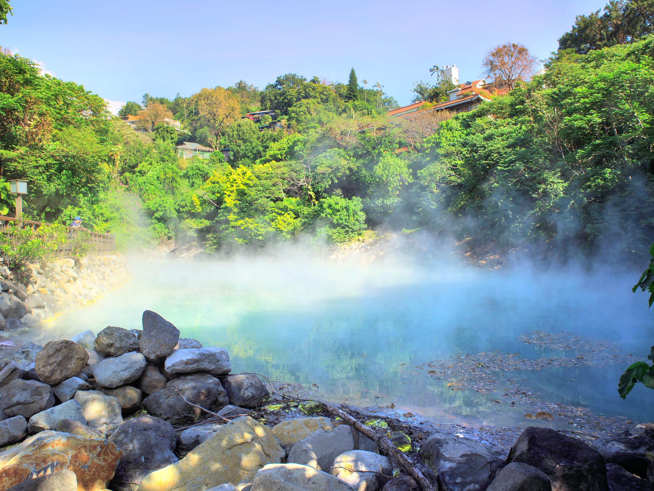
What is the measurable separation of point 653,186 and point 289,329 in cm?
1082

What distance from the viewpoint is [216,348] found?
5.23 m

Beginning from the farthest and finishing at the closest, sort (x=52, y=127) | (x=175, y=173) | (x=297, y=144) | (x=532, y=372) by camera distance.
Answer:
(x=175, y=173), (x=297, y=144), (x=52, y=127), (x=532, y=372)

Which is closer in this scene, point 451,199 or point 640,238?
point 640,238

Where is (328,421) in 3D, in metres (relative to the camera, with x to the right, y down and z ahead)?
(0.01, 1.55, 3.92)

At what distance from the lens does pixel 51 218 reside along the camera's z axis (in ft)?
66.3

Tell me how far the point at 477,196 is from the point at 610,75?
301 inches

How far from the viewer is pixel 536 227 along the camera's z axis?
17282 millimetres

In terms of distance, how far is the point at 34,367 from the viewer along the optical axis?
4354 mm

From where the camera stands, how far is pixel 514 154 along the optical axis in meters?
17.6

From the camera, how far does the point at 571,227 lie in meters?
15.6

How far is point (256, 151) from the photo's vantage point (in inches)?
1440

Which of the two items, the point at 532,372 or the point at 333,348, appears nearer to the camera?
the point at 532,372

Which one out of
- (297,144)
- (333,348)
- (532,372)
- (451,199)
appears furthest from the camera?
(297,144)

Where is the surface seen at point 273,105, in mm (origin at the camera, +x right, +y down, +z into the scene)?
(-6518, -17084, 53977)

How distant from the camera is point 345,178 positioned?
25.6 metres

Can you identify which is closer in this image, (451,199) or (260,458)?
(260,458)

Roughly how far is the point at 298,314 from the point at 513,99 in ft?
52.8

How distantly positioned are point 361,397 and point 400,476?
2465mm

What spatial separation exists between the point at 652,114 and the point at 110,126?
25.4 meters

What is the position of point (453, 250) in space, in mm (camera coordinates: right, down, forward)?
(5926, 242, 21050)

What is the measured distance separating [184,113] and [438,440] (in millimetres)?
65708

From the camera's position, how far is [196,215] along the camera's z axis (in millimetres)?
30833
